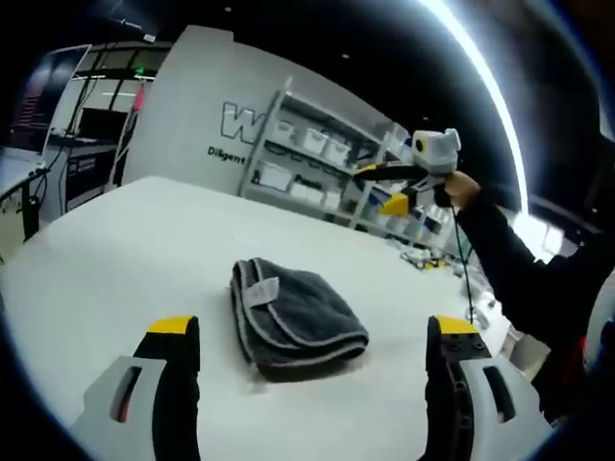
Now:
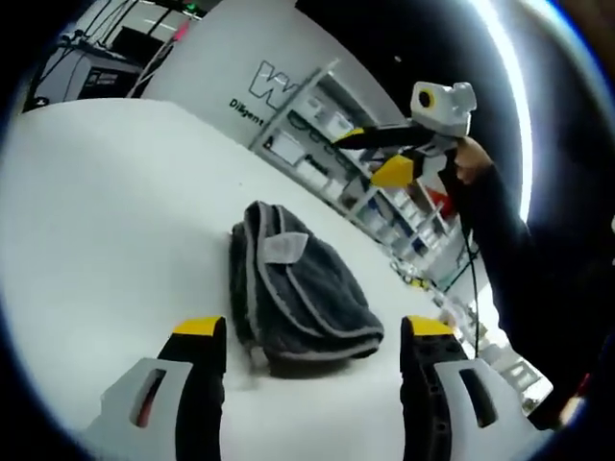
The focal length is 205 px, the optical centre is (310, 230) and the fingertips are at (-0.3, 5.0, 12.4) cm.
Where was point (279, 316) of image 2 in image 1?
[261, 341]
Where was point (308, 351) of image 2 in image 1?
[291, 360]
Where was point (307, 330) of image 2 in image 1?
[285, 346]
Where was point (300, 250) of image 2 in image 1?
[275, 290]
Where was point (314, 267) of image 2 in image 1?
[293, 297]
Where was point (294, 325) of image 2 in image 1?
[273, 344]
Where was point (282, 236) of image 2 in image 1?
[259, 284]
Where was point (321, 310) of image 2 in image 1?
[296, 330]
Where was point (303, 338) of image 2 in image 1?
[284, 352]
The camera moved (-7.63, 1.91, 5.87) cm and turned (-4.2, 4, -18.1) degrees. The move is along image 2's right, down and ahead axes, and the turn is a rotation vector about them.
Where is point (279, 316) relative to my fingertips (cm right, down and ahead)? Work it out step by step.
In image 1: (261, 341)
Lens distortion: too large to triangulate
Depth by eye ≈ 14.1 cm
Right of the camera ≈ -2.3 cm
Down from the camera ≈ 6.4 cm
From the fingertips = (right, down, depth) − fingertips = (-2.3, 6.4, 14.1) − (-0.3, 5.0, 12.4) = (-2.0, 1.4, 1.7) cm
Between the fingers? no
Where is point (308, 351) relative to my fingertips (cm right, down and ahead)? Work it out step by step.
In image 1: (291, 360)
Lens distortion: too large to triangulate
Depth by eye ≈ 14.4 cm
Right of the camera ≈ -0.1 cm
Down from the camera ≈ 9.7 cm
From the fingertips = (right, down, depth) − fingertips = (-0.1, 9.7, 14.4) − (-0.3, 5.0, 12.4) = (0.2, 4.7, 2.0) cm
Between the fingers? no
